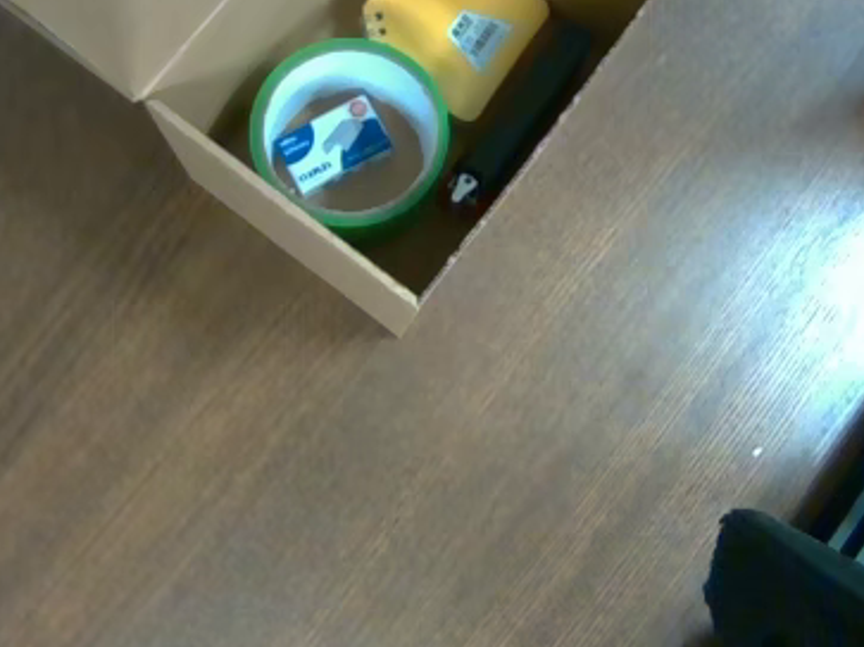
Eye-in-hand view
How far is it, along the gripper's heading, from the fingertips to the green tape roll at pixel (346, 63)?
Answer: about 30.0 cm
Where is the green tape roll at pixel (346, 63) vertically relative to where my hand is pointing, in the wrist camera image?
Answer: up: 0.3 cm
